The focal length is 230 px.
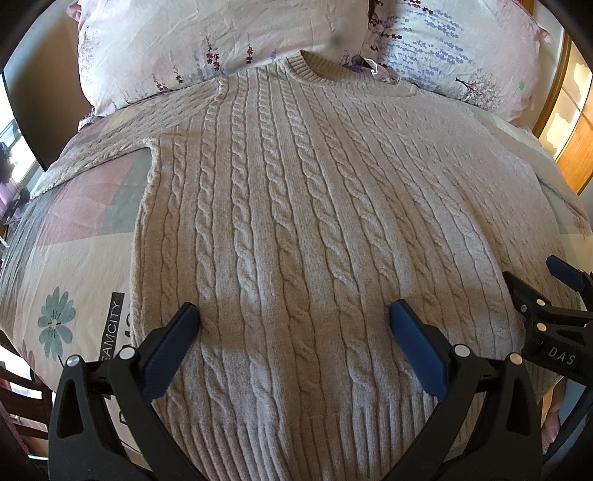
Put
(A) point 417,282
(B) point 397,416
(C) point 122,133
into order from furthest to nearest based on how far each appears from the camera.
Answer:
(C) point 122,133 > (A) point 417,282 > (B) point 397,416

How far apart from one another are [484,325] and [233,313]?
0.148 meters

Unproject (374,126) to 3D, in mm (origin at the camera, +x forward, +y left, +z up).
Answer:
(205, -80, 121)

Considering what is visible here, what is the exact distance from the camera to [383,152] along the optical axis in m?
0.178

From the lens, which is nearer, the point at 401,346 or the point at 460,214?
the point at 401,346

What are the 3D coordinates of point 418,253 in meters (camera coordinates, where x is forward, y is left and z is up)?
(0.124, -0.073, -0.007)

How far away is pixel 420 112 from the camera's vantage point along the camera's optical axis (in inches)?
9.45

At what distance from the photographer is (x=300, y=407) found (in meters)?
0.083

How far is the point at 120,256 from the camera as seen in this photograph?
125 millimetres

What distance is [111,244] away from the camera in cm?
13.0

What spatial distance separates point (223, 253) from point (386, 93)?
325mm

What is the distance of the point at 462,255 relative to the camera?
0.123 metres

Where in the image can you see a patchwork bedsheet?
[66,236]

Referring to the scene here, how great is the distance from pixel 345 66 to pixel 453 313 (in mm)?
386

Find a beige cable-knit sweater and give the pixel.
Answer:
[296, 207]

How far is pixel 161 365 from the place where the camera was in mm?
64

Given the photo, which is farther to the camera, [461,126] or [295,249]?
[461,126]

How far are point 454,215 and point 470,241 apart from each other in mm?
24

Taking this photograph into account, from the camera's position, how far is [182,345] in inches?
3.26
